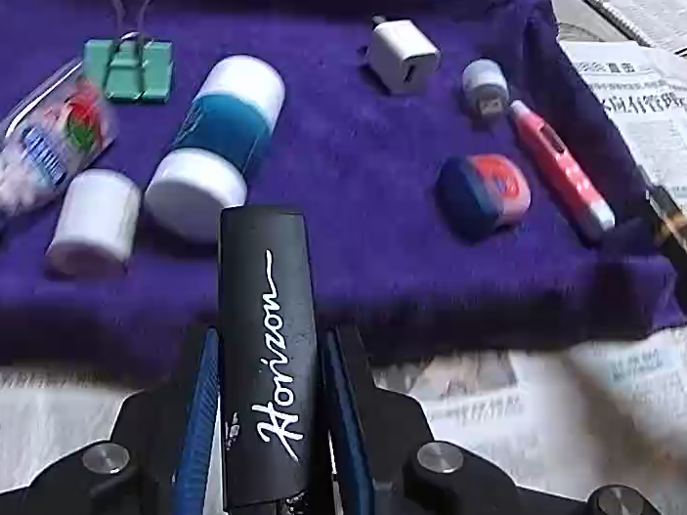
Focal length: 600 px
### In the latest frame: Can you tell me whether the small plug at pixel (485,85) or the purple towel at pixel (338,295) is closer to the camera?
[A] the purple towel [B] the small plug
[A]

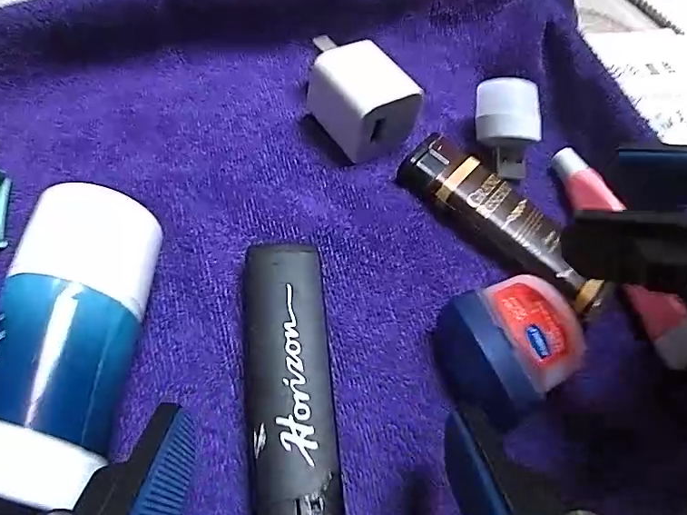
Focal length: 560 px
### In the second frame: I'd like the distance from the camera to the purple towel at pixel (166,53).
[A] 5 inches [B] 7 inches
[B]

